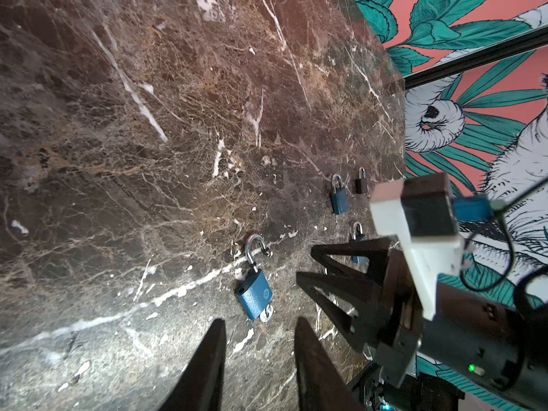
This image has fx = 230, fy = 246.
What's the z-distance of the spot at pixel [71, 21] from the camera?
14.3 cm.
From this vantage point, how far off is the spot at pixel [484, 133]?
68.6 cm.
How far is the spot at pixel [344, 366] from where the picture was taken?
42.4 cm.
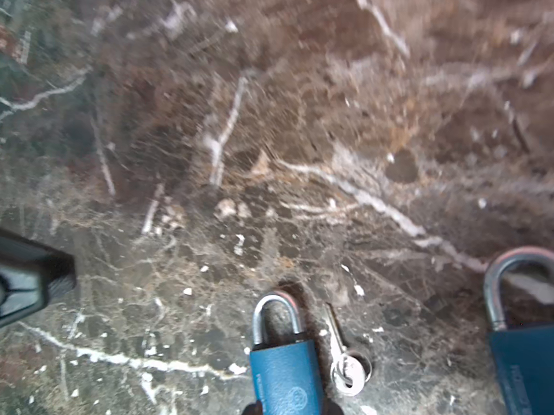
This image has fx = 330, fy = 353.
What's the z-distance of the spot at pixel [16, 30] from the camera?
44.1 cm.
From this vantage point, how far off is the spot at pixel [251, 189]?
20.7 cm.
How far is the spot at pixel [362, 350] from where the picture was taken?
15.4 cm.
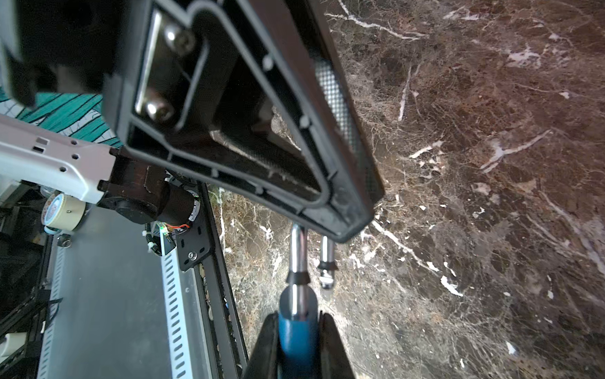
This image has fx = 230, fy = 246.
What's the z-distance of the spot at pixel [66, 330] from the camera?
46.4 cm.
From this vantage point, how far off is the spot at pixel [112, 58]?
6.4 cm.
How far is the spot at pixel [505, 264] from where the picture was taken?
22.1 cm.
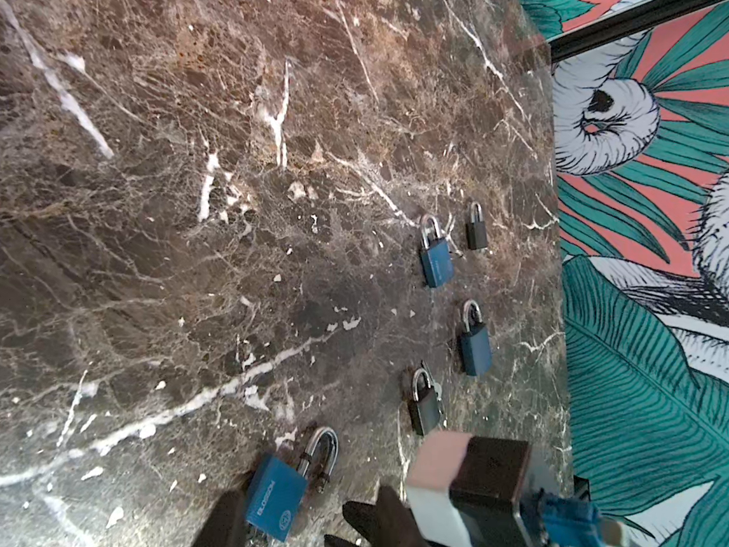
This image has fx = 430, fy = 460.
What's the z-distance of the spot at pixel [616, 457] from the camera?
77.5 cm.
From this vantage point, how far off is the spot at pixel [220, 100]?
24.1 cm.
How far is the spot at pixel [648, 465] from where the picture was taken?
75.0 cm.
